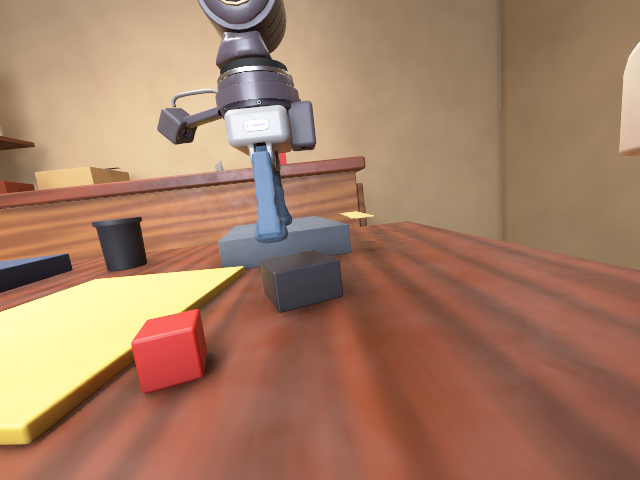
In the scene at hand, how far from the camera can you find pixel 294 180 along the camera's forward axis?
0.874 m

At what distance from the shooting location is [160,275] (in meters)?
0.369

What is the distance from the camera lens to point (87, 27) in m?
1.878

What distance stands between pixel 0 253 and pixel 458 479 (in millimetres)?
1274

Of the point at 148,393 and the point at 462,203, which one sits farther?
the point at 462,203

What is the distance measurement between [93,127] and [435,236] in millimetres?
2483

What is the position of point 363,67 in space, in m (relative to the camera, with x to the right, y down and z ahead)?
(0.321, -1.273, 2.037)

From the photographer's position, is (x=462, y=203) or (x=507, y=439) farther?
(x=462, y=203)

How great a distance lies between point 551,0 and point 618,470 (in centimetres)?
253.9

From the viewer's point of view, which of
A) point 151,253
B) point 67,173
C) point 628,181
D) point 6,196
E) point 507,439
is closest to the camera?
point 507,439

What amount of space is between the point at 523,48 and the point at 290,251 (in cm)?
245.7

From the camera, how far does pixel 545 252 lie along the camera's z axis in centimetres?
31.2

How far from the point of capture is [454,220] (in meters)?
2.259

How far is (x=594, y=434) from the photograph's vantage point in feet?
0.310

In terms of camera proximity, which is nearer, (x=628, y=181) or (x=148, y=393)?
(x=148, y=393)

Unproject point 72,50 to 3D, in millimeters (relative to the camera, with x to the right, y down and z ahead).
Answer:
(-1695, -1298, 1892)

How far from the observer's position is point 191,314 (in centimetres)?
16.4

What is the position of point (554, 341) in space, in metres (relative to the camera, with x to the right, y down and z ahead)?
(0.126, 0.054, 0.148)

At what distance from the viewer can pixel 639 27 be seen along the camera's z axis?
1.267m

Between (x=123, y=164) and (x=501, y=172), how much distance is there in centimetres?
291.0

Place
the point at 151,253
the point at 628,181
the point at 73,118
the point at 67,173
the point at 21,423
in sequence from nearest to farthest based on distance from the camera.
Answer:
1. the point at 21,423
2. the point at 151,253
3. the point at 628,181
4. the point at 67,173
5. the point at 73,118

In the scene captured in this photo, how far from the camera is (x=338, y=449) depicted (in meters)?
0.100

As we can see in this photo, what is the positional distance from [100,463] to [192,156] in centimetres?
223.8
